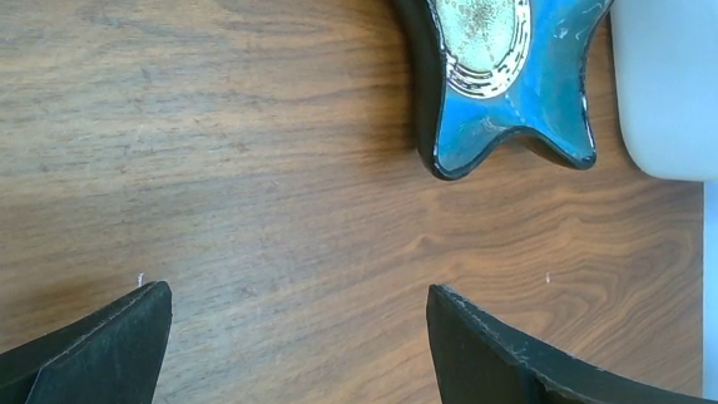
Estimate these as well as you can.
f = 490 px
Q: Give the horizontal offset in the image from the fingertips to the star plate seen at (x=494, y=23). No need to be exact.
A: right by 12 cm
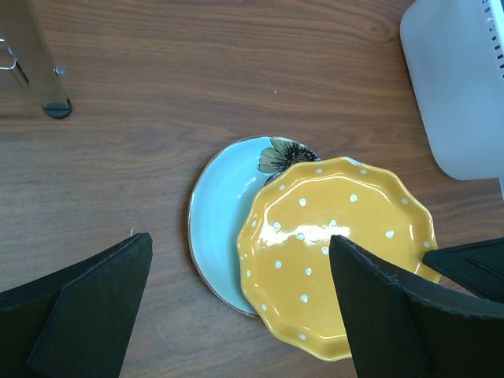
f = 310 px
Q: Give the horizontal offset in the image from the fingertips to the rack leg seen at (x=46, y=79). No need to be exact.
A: left by 15 cm
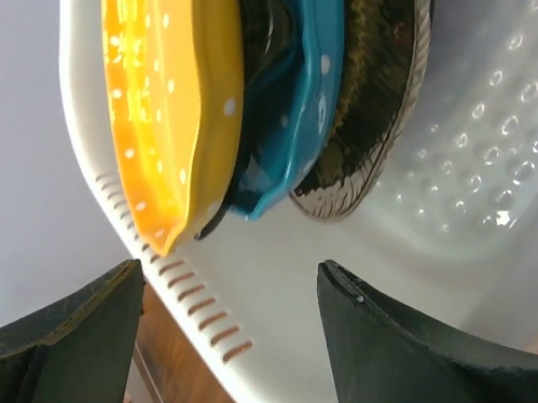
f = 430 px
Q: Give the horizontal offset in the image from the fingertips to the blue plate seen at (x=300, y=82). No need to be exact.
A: right by 3 cm
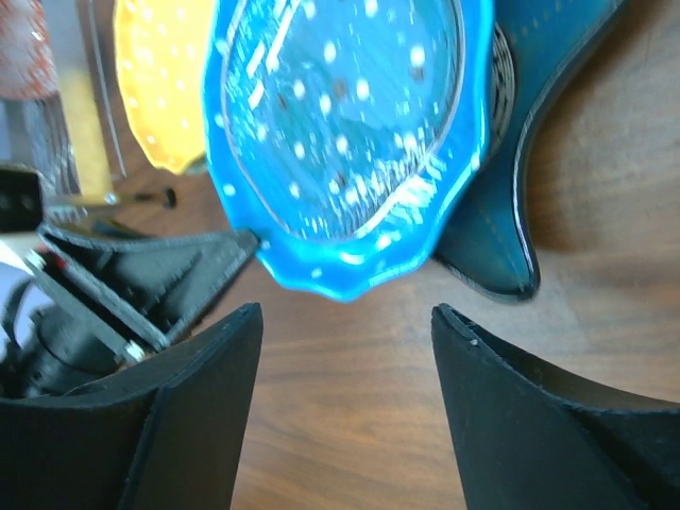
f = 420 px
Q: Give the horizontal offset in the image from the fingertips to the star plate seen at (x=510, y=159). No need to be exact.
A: right by 7 cm
